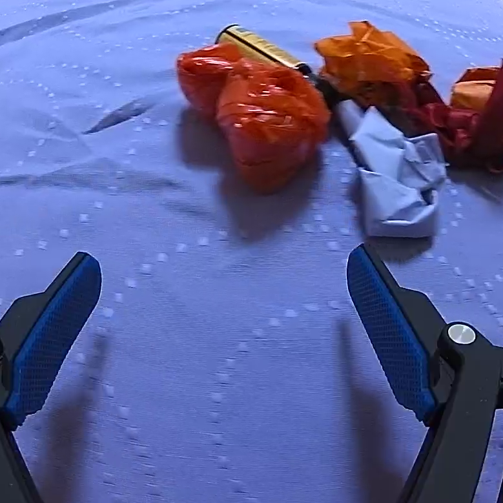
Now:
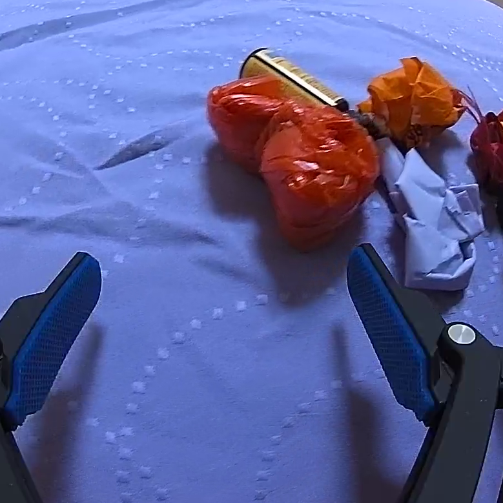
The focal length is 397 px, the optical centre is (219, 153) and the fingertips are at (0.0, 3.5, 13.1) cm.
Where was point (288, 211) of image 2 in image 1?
[239, 151]
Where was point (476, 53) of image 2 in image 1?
[449, 24]
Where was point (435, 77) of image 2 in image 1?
[385, 39]
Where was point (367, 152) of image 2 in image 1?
[310, 98]
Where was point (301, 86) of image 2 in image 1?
[263, 53]
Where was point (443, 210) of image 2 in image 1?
[403, 161]
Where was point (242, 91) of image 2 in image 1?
[202, 54]
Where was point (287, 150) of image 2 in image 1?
[235, 97]
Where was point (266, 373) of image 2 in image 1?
[224, 301]
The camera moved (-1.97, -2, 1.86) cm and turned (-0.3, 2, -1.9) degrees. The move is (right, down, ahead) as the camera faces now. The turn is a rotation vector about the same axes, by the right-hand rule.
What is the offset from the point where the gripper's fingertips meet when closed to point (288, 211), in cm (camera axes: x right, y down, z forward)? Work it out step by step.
Same point in image 1: (239, 151)
Lens distortion: small
Without the rotation = (239, 151) rotated by (0.3, -2, 1.9) degrees = (225, 149)
Parallax in x = 225 − 288 = -63 px
Pixels from centre = 225 − 219 = 6 px
Depth = (focal length × move right − pixels from centre × move ahead) / parallax = (397 × (-1.97) − 6 × 1.86) / (-63) = (-782.09 − 11.16) / (-63) = -793.25 / (-63) = 12.6 cm
Right of the camera = (x − centre x) × depth / focal length = (288 − 219) × 12.6 / 397 = 2.2 cm
Down from the camera = (y − centre y) × depth / focal length = (211 − 153) × 12.6 / 397 = 1.8 cm
From the fingertips = (right, down, depth) − fingertips = (2.2, 1.8, 12.6) − (0.0, 3.5, 13.1) = (2.2, -1.7, -0.5) cm
Between the fingers? maybe
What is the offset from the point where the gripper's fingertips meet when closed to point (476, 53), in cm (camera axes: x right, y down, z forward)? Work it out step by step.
Same point in image 1: (449, 24)
Lens distortion: too large to triangulate
Estimated depth ≈ 23.9 cm
Right of the camera ≈ 18.8 cm
Down from the camera ≈ -7.3 cm
From the fingertips = (right, down, depth) − fingertips = (18.8, -7.3, 23.9) − (0.0, 3.5, 13.1) = (18.8, -10.8, 10.8) cm
Between the fingers? no
